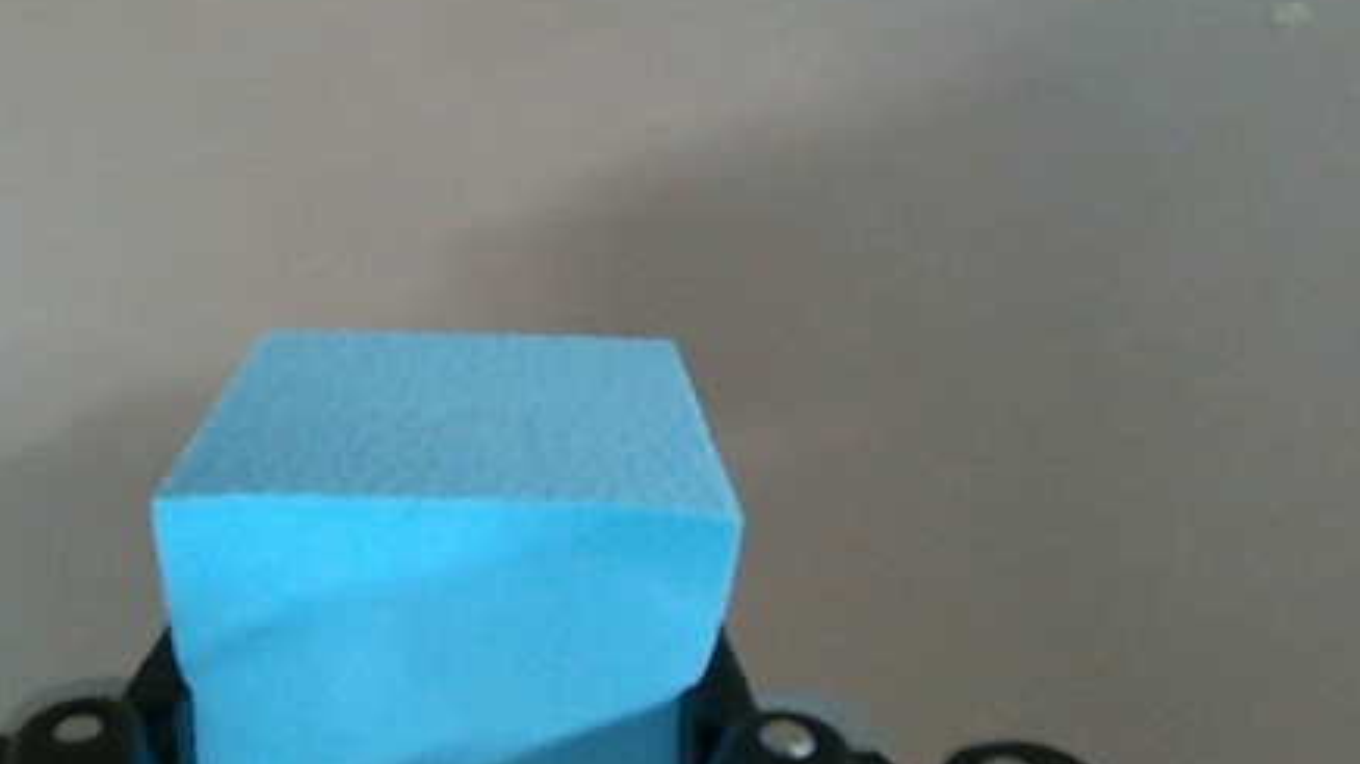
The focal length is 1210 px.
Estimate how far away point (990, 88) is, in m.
0.288
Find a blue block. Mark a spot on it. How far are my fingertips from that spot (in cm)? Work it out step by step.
Where the fingertips would meet: at (454, 673), depth ≈ 16.4 cm
Blue block: at (447, 547), depth ≈ 12.0 cm
Ahead = object depth - fingertip depth = 12.0 - 16.4 = -4.4 cm
Right of the fingertips ≈ 0.2 cm
Down from the fingertips ≈ -2.9 cm
Total distance = √(ahead² + right² + down²) = √((-4.4)² + 0.2² + (-2.9)²) = 5.3 cm
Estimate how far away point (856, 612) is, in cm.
29.2
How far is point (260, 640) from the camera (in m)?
0.121
